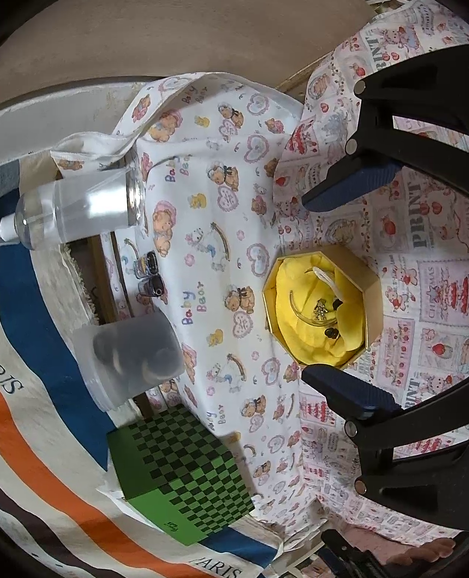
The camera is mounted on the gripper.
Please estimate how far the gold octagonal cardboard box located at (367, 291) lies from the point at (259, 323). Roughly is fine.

Around 0.13 m.

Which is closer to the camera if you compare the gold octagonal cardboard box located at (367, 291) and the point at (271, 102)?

The gold octagonal cardboard box located at (367, 291).

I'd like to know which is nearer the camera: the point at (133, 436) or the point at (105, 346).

The point at (105, 346).

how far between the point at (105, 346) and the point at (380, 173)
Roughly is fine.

Around 0.23 m.

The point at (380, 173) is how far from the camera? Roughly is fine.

Around 0.06 m.

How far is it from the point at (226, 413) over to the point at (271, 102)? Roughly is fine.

Around 0.39 m.

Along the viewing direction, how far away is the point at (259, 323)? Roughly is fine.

Around 0.25 m.

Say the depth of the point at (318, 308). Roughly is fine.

Around 0.22 m.

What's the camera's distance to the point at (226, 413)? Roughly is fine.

Around 0.23 m.

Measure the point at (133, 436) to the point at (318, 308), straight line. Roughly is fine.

Around 0.29 m.

